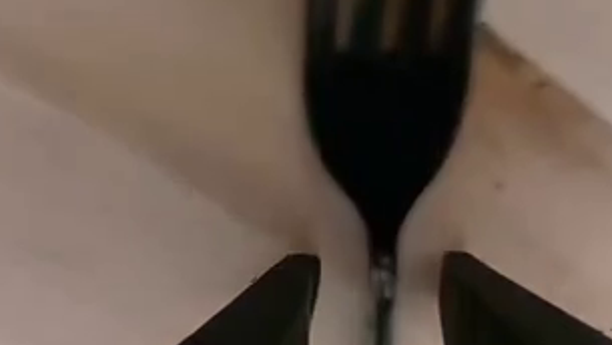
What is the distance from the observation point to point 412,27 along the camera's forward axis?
0.277 ft

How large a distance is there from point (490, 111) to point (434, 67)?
0.011 meters

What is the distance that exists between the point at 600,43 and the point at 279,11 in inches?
1.68

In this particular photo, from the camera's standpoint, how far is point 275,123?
0.294ft

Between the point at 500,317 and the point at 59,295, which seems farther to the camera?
the point at 59,295

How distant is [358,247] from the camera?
0.328 ft

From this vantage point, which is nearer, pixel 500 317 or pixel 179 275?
pixel 500 317

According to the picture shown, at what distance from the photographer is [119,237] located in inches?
3.84

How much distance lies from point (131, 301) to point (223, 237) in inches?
0.76

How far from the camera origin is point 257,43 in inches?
3.31

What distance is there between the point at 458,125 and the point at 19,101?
60 mm

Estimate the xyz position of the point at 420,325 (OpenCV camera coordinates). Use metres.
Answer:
(0.019, 0.025, 0.107)

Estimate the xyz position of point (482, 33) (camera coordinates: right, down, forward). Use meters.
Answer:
(0.023, -0.018, 0.085)

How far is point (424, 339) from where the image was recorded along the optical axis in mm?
108

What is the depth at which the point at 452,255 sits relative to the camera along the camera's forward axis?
102mm

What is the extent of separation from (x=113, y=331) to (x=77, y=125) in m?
0.036

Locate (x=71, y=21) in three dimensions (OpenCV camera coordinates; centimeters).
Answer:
(-3.0, -1.9, 8.2)

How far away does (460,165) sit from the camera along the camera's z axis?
0.094 m

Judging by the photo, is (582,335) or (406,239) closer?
(582,335)

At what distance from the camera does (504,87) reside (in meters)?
0.088

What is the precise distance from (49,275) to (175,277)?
1.9 centimetres
